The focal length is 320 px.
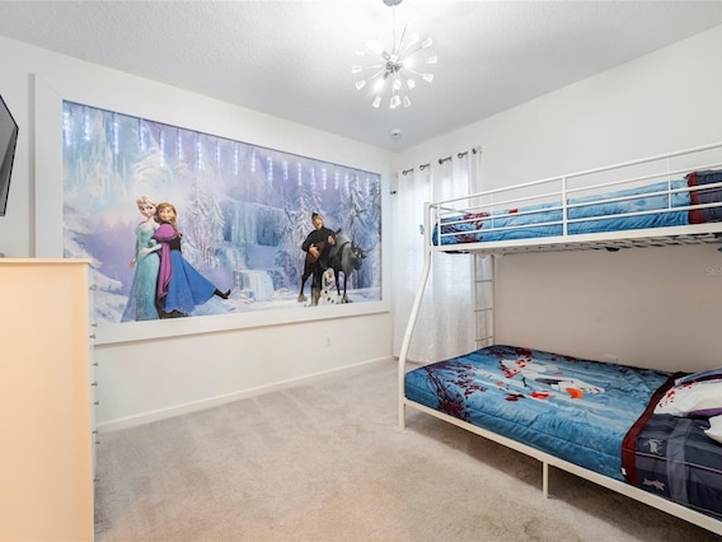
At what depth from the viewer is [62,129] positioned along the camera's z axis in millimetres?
2115

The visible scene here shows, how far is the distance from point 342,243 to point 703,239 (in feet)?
9.19

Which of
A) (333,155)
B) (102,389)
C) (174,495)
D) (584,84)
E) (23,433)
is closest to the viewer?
(23,433)

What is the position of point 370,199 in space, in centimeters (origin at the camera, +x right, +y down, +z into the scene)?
(11, -89, 398)

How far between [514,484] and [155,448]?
2182 mm

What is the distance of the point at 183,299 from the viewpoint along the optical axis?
2548 mm

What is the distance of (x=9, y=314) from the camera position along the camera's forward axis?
3.61 feet

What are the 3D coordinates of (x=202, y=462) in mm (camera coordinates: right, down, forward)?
(-964, 1162, 1901)

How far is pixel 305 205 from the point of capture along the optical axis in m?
3.33

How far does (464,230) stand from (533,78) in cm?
139

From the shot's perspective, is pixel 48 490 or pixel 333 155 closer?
pixel 48 490

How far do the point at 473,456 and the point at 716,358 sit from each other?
68.1 inches

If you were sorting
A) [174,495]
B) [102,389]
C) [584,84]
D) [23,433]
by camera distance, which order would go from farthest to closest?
[584,84] > [102,389] > [174,495] > [23,433]

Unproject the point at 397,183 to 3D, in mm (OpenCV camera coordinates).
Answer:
(454, -1117, 4152)

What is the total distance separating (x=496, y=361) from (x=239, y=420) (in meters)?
2.07

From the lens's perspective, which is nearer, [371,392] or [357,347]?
[371,392]

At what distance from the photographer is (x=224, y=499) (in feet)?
5.24

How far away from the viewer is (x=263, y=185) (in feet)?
9.92

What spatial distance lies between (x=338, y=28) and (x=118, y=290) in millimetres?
2364

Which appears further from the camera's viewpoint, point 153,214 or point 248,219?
point 248,219

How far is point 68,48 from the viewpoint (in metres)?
2.09

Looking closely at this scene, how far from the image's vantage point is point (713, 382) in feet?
5.42

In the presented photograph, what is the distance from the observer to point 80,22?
6.16ft
